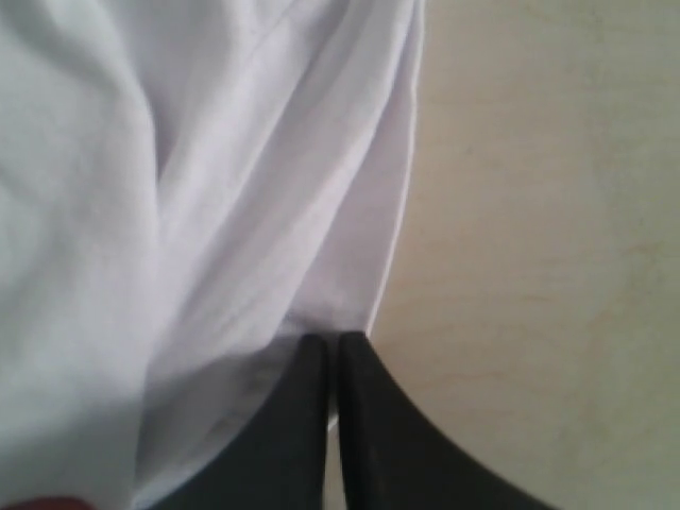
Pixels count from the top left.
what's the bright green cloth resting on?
the cloth is actually whitish, not bright green, and it's on a light wood-look surface.
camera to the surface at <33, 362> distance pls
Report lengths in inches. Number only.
4.2
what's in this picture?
a close-up of pale, rumpled fabric on a light wood-look surface, with two dark gripper tips at the bottom and a bit of something red in the lower left corner.
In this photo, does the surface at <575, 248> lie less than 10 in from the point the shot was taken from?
Yes
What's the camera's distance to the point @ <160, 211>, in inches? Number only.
4.2
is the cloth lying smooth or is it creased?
creased, with loose folds
